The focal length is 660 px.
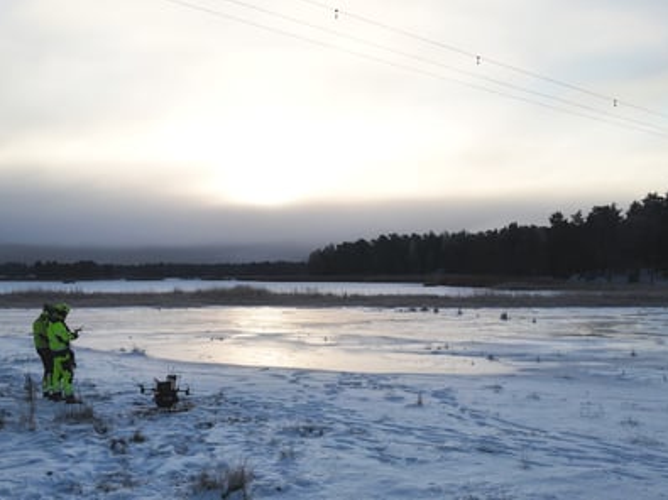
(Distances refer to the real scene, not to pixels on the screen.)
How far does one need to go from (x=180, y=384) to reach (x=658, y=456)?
7753 mm

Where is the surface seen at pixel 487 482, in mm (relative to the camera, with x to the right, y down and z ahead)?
(1413, 2153, 6221)

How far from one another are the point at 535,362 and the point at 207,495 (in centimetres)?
1237

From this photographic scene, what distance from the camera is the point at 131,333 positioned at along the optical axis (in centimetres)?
2438

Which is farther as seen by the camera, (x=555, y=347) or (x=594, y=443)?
(x=555, y=347)

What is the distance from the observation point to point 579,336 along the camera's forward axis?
2349 centimetres

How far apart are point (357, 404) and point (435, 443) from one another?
2507 millimetres

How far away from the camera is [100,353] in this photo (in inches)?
655

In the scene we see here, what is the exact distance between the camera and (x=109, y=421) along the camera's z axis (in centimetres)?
836

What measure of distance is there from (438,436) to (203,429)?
2910 millimetres

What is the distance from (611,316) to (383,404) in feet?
94.2

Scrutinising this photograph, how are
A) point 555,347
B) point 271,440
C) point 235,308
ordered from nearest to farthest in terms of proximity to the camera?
point 271,440 < point 555,347 < point 235,308

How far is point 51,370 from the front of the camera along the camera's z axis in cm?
993

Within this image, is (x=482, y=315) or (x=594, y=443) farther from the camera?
(x=482, y=315)

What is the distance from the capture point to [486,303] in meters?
48.3

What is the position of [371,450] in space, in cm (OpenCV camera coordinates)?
(41, 225, 742)

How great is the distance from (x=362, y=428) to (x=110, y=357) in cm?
951

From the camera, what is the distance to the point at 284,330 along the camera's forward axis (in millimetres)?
26447

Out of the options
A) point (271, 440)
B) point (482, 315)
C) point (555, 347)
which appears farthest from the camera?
point (482, 315)

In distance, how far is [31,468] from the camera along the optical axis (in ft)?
20.0

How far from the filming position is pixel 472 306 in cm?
4537

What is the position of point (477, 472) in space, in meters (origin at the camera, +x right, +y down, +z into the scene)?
(1.40, 2.18, 6.57)
